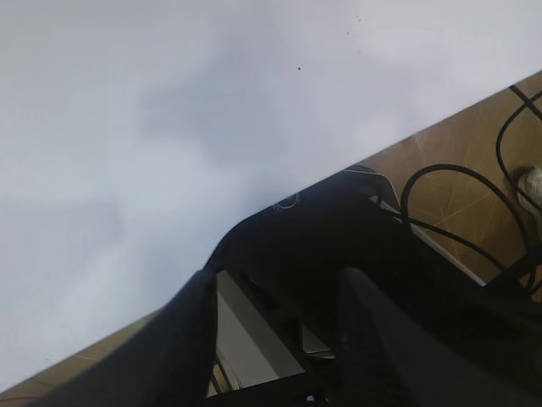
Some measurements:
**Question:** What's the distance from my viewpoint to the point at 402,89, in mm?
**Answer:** about 271 mm

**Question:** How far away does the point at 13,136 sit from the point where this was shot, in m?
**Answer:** about 0.214 m

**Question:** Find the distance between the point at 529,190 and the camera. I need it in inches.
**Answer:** about 46.1 in

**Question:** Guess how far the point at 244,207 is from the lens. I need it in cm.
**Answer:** about 24.1 cm

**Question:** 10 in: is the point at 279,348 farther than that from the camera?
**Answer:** yes

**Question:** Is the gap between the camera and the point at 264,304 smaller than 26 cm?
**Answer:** no

